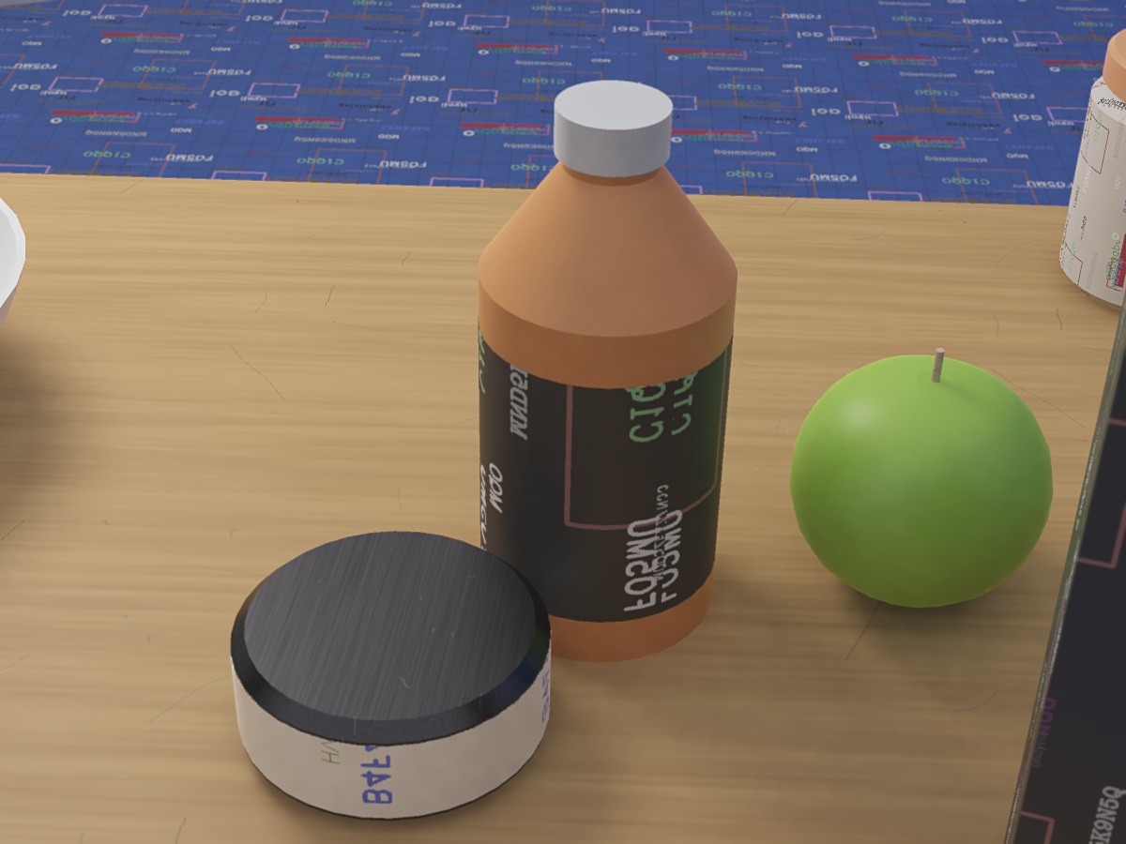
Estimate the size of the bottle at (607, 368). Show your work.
Actual size ≈ 16.5 cm
Endpoints: (607, 81), (607, 661)
Apparent size = 661 - 81 = 580 px
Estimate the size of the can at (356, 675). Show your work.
Actual size ≈ 8.2 cm
Endpoints: (233, 675), (549, 675)
Apparent size = 549 - 233 = 316 px
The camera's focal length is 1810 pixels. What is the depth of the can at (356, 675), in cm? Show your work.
Distance = focal length × actual size / apparent size = 1810 × 8.2 / 316 = 47.0 cm
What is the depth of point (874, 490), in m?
0.50
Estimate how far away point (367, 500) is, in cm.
58.3
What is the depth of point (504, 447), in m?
0.49
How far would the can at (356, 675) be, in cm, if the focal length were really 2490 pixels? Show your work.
Distance = focal length × actual size / apparent size = 2490 × 8.2 / 316 = 64.6 cm
